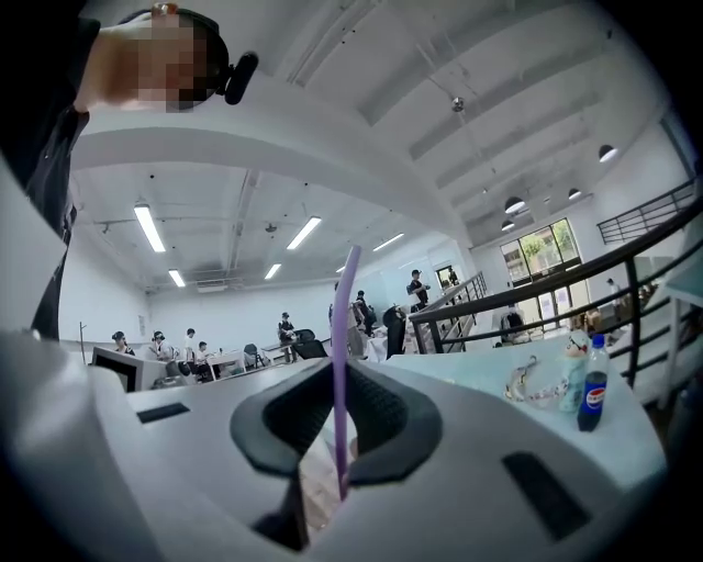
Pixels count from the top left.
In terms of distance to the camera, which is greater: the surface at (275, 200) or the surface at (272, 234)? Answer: surface at (272, 234)
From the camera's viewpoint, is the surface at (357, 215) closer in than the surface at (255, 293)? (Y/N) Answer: Y.
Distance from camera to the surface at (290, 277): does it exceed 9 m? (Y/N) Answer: N.
